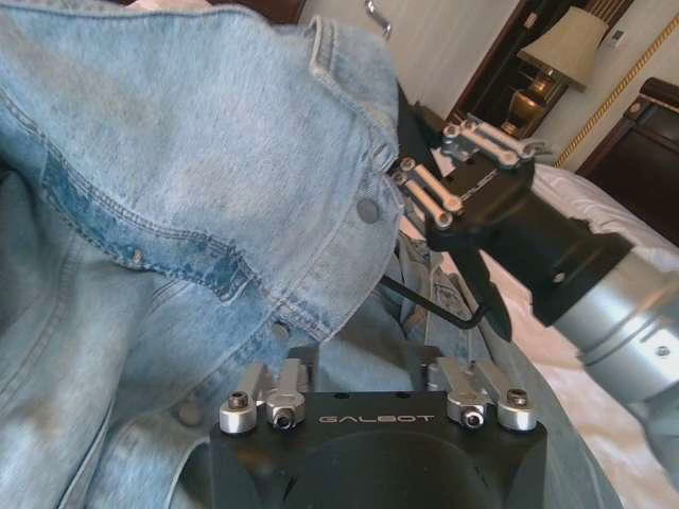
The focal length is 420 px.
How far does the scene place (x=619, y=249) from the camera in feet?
0.800

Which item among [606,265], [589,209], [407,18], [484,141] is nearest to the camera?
[606,265]

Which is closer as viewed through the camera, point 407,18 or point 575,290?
point 575,290

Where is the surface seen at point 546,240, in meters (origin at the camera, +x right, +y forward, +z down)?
(0.128, 0.259, -0.012)

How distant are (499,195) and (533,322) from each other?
497 millimetres

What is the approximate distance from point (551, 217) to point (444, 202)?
0.068 meters

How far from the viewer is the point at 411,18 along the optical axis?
3294 millimetres

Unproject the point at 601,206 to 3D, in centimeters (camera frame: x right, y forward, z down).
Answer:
(105.6, 168.4, -21.7)

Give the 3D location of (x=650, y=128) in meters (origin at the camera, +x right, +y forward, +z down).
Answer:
(1.459, 1.951, -0.616)

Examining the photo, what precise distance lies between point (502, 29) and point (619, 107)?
62.27 inches

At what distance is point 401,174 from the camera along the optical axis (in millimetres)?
305

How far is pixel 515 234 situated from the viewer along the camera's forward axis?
27.0 centimetres

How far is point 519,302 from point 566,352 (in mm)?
110

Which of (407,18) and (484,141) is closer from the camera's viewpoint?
(484,141)

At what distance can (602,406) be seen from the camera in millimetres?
610

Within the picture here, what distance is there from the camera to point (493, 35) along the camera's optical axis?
3426 millimetres

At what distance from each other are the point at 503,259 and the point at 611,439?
1.499 feet

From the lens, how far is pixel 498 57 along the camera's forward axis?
3.396 meters

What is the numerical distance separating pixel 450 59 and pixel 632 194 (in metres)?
2.123

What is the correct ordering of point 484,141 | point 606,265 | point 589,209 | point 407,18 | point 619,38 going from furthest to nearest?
point 407,18
point 619,38
point 589,209
point 484,141
point 606,265

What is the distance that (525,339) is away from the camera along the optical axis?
65.6 cm

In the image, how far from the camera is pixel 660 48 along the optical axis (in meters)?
2.078

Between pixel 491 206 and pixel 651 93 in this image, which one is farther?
pixel 651 93
